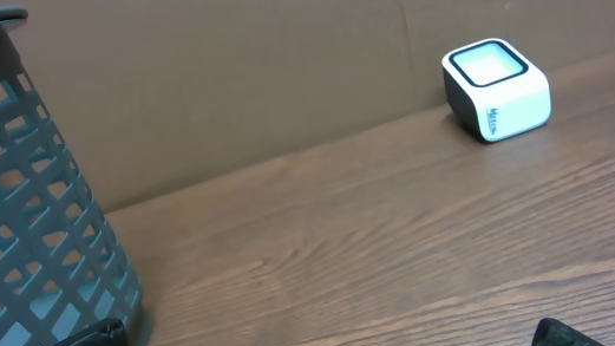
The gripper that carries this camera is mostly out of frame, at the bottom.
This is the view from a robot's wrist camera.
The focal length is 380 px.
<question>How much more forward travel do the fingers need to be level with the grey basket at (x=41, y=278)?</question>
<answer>13.3 centimeters</answer>
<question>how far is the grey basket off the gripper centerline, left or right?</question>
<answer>left 18.6 centimeters</answer>
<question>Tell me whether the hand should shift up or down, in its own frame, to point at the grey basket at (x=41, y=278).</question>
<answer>down</answer>
